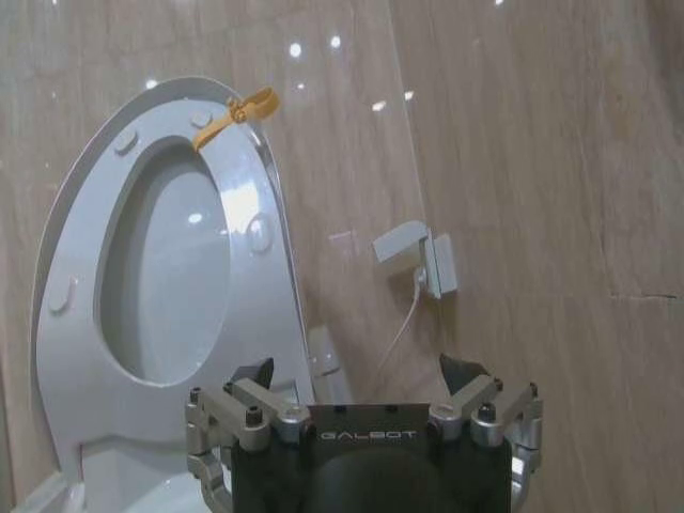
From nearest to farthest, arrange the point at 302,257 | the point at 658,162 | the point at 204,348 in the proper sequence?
the point at 658,162 < the point at 204,348 < the point at 302,257

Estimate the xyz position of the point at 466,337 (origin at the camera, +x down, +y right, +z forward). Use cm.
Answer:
(10.9, 24.5, 68.2)

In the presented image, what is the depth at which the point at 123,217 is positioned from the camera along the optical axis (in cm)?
54.1

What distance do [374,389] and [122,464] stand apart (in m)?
0.50

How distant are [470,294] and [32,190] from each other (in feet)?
3.13

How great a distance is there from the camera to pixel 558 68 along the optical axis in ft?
1.11

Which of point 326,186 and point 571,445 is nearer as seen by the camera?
point 571,445

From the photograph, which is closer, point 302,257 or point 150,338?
point 150,338

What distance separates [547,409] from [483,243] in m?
0.21

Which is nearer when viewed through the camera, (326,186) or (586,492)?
(586,492)

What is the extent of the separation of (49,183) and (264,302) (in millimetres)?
679

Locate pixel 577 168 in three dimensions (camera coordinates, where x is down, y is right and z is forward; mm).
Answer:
(-69, 229, 334)

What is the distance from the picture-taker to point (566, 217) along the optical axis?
35.9 cm

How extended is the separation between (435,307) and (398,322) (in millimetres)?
93

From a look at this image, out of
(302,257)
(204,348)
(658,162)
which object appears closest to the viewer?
(658,162)

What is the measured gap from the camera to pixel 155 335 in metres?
0.49

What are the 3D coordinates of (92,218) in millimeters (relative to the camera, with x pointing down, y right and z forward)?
(-50, -373, 520)

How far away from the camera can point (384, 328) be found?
2.684 feet

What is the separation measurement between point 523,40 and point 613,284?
0.722 feet

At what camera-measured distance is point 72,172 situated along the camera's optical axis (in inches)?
21.83

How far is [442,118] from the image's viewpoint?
2.132ft

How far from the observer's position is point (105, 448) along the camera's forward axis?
0.44 m

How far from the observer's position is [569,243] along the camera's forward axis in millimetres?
361
